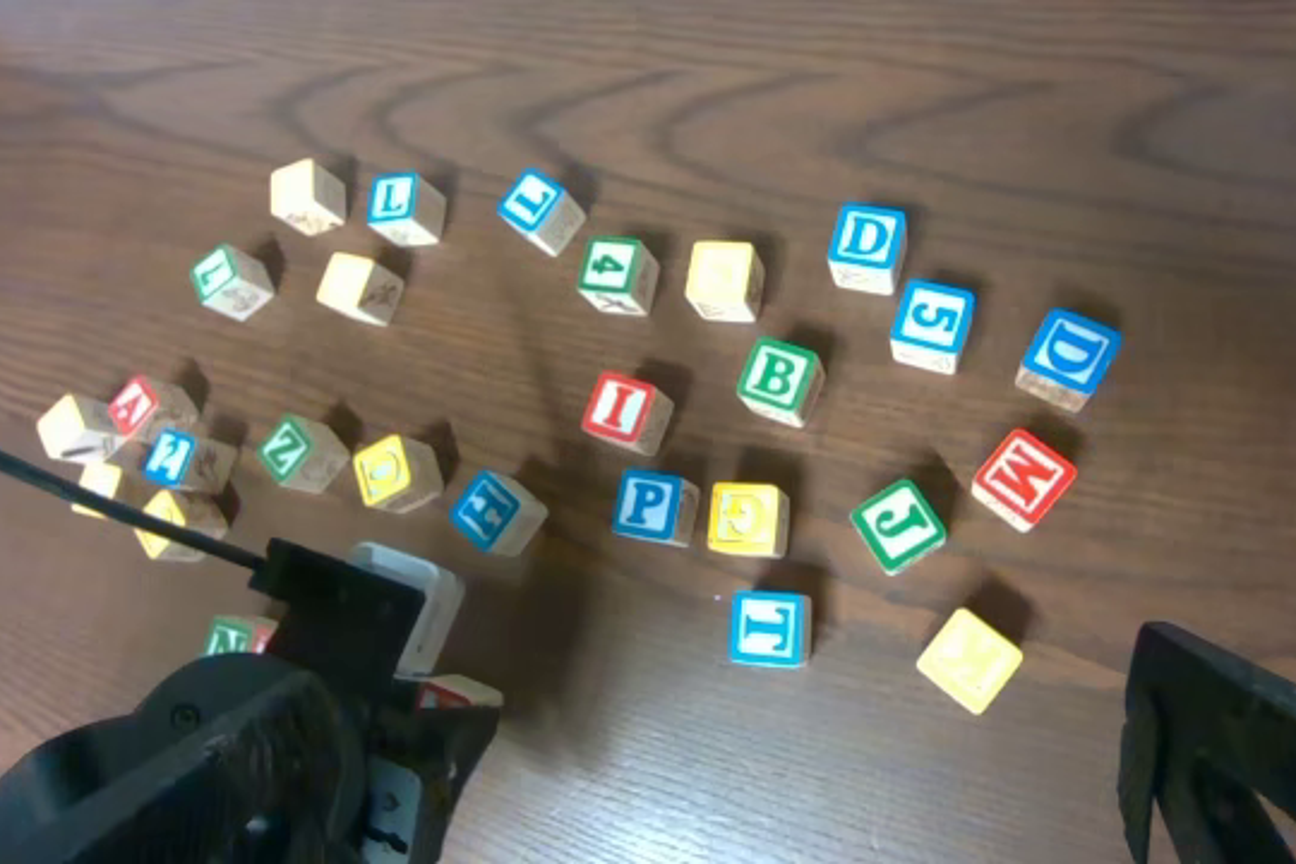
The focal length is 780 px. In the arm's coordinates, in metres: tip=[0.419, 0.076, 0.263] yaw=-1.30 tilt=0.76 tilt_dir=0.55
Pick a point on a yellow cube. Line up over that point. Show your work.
Yellow cube: at (970, 658)
Where the gripper would land: (865, 681)
Offset right in the image ≈ 0.044 m
Offset up in the image ≈ 0.009 m
Image right, in the arm's axes = (cos(yaw), sin(yaw)) = (cos(-1.30), sin(-1.30)) = (0.267, -0.964)
Image up, in the arm's axes = (-sin(yaw), cos(yaw)) = (0.964, 0.267)
Move = offset right × image right + offset up × image up = 0.044 × (0.267, -0.964) + 0.009 × (0.964, 0.267) = (0.020, -0.040) m
Goal = tip + move = (0.419, 0.076) + (0.020, -0.040) = (0.439, 0.036) m
Length of the move = √(0.020² + (-0.040)²) = 0.045 m
Already lined up (within 0.02 m)? 0.045 ≥ 0.02, so no
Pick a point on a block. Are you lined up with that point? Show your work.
Block: at (1026, 478)
Where the gripper would land: (865, 681)
Offset right in the image ≈ 0.071 m
Offset up in the image ≈ 0.079 m
Image right, in the arm's axes = (cos(yaw), sin(yaw)) = (cos(-1.30), sin(-1.30)) = (0.267, -0.964)
Image up, in the arm's axes = (-sin(yaw), cos(yaw)) = (0.964, 0.267)
Move = offset right × image right + offset up × image up = 0.071 × (0.267, -0.964) + 0.079 × (0.964, 0.267) = (0.095, -0.047) m
Goal = tip + move = (0.419, 0.076) + (0.095, -0.047) = (0.514, 0.029) m
Length of the move = √(0.095² + (-0.047)²) = 0.106 m
Lined up (within 0.02 m)? 0.106 ≥ 0.02, so no
